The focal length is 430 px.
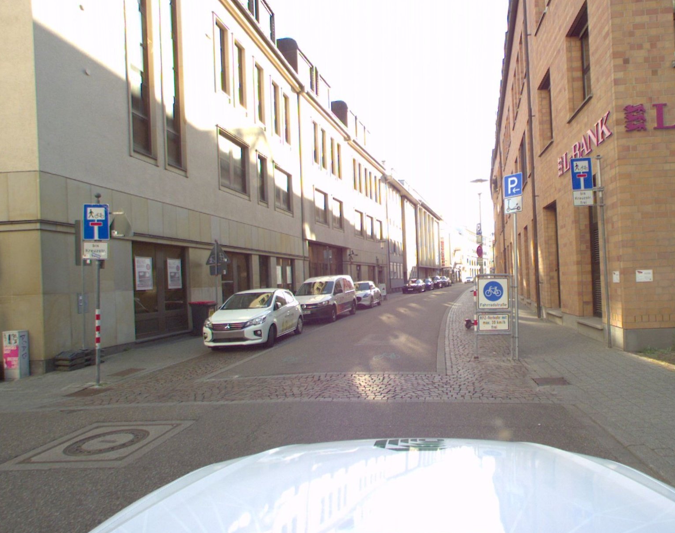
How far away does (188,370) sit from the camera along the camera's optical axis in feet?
29.6

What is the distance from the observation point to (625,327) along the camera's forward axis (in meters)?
7.21

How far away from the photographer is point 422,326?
12942 millimetres

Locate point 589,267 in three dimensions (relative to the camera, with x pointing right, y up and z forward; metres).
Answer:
(6.25, -0.02, 9.75)

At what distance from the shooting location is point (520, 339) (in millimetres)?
9819

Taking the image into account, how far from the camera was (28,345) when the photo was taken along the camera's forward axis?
9522mm

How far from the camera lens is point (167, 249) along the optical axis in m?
13.5

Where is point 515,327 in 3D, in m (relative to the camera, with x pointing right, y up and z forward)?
(5.24, -1.75, 11.80)

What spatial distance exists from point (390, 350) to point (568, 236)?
5.57 m

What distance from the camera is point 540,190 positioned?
12945 mm

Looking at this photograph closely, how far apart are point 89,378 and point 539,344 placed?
902 centimetres

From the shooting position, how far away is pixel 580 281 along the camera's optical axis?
9.80 metres

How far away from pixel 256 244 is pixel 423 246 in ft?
152

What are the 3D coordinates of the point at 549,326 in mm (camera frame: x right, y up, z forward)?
(5946, -1661, 11158)

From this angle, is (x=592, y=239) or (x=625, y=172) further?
(x=592, y=239)

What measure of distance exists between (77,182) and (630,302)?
38.4 feet

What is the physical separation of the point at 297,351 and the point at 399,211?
1596 inches

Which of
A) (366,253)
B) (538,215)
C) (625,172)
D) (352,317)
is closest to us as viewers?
(625,172)

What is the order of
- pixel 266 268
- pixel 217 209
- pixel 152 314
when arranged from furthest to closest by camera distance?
pixel 266 268, pixel 217 209, pixel 152 314

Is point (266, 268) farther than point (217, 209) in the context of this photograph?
Yes

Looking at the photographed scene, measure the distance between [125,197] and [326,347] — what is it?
20.8ft

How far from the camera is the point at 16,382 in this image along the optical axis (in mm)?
9109

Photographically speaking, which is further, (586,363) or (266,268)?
(266,268)
